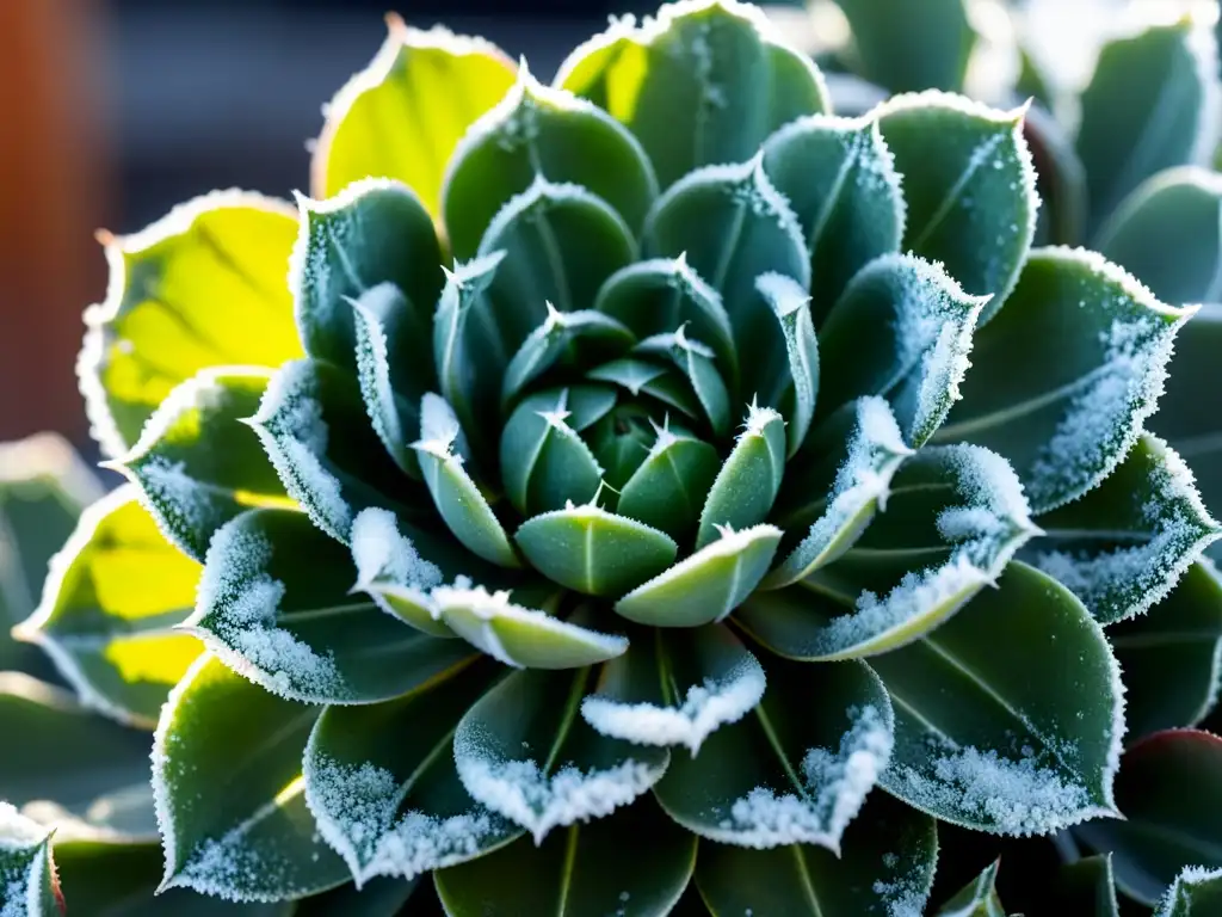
Estimate the small inner leaf at (901,343)'s real width, not how big it looks in the image. Use inches.
Answer: 0.8 inches
How far is the small inner leaf at (901,343) from where the picture was taken (inches)?
Answer: 8.0 inches
